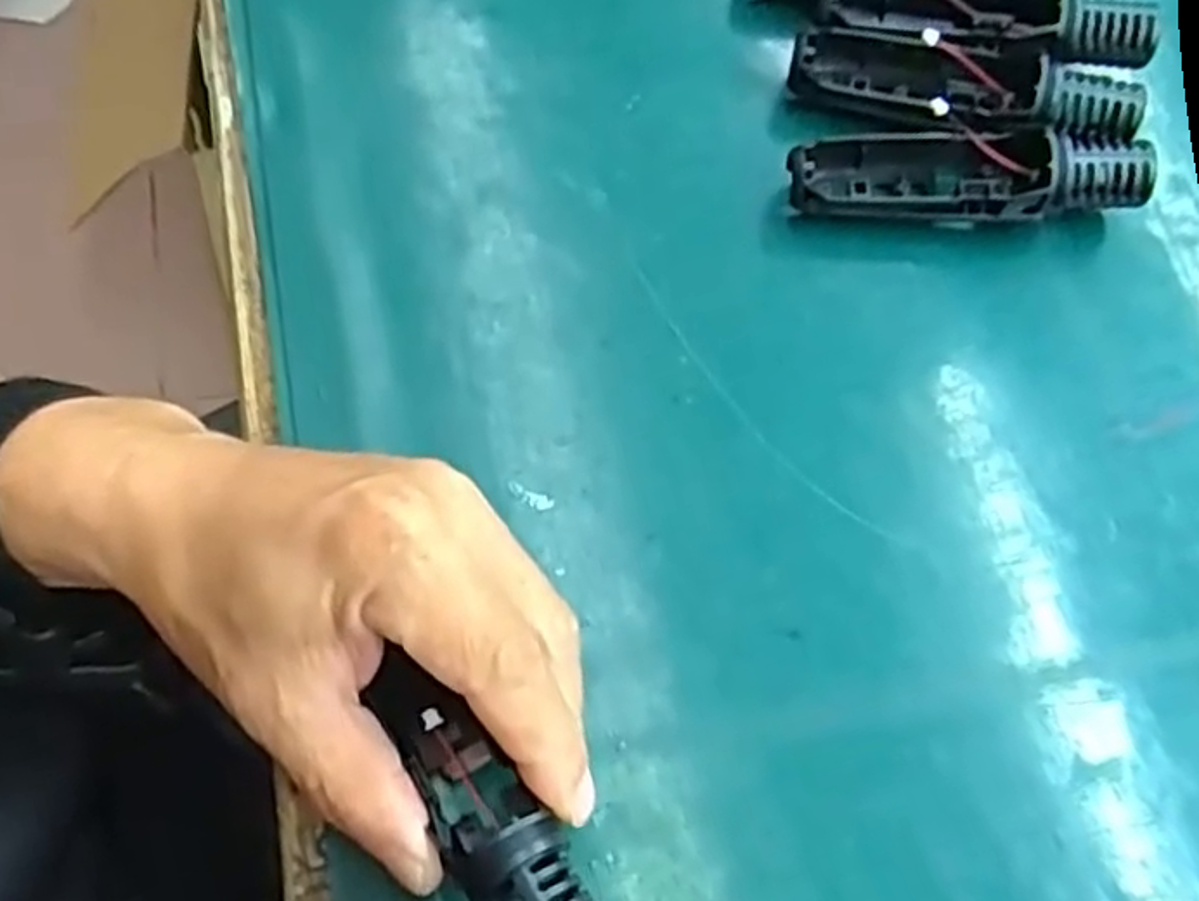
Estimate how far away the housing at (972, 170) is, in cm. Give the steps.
Endpoints: (789, 174), (1157, 174)
Actual size ≈ 12.9 cm
Size in pixels = 1157 − 789 = 368 px
Focal length ≈ 1070 px
Depth = focal length × actual size / size in pixels = 1070 × 12.9 / 368 = 37.5 cm
